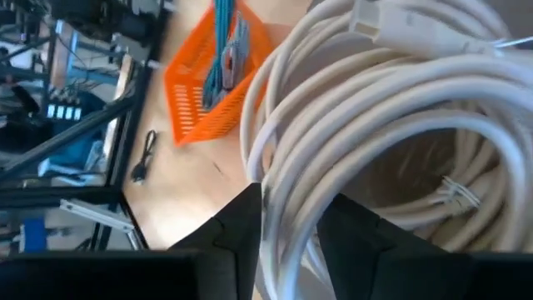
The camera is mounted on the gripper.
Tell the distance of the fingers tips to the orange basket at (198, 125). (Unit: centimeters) The orange basket at (198, 125) is 20.5 centimeters away.
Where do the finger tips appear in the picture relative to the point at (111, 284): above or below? In the picture, the finger tips are above the point at (111, 284).
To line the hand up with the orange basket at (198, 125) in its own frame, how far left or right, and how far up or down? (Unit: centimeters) Shift 8.3 centimeters to the left and 2.4 centimeters down.
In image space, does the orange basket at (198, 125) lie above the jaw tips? Yes.
